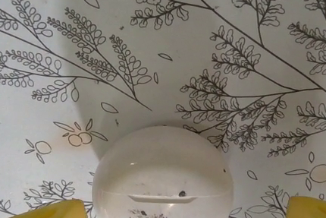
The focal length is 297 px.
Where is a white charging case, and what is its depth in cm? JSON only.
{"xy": [162, 190], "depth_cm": 9.3}
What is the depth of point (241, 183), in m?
0.12
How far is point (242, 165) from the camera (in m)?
0.12
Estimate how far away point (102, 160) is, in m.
0.10
